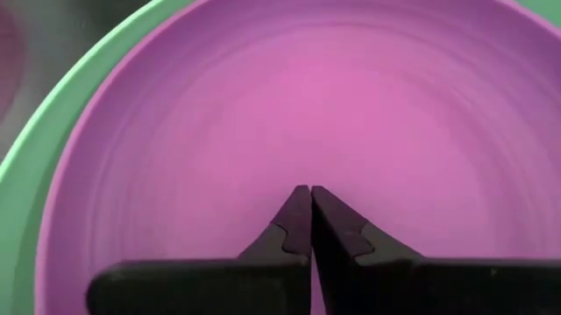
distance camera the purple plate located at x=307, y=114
0.121 metres
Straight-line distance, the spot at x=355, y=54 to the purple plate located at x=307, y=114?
0.034 metres
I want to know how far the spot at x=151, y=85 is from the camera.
0.109 metres
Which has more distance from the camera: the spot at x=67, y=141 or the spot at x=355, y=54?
the spot at x=355, y=54
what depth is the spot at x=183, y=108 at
0.117 metres
